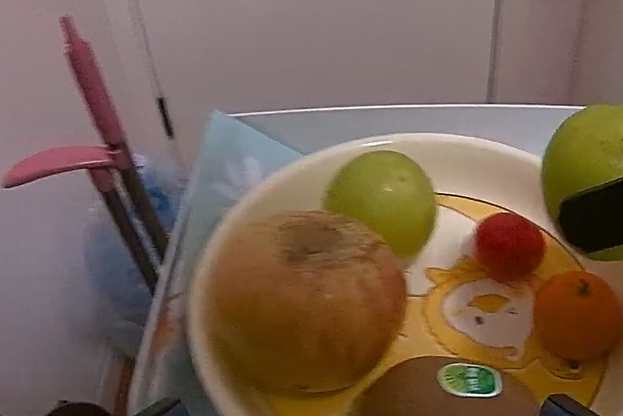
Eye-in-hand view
Would the pink mop handle at <89, 97> need a longer hook than the green fruit at <381, 201> to pull it in to the camera? Answer: Yes
From the viewpoint of someone looking back toward the camera, is the brown wrinkled apple at <305, 301> right of the pink mop handle at <89, 97>? Answer: No
Looking from the camera, where would a wedge on the pink mop handle at <89, 97> stop it from drifting sideways into the brown wrinkled apple at <305, 301>, right or left? Answer: Right
First claim: the pink mop handle at <89, 97> is nearer the camera than the brown wrinkled apple at <305, 301>. Second claim: the brown wrinkled apple at <305, 301> is nearer the camera than the pink mop handle at <89, 97>. Which is false, the first claim or the second claim? Answer: The first claim
Going by the picture, should the cream plate at <215, 356> be shifted right or left to make it more off-centre? Answer: Left
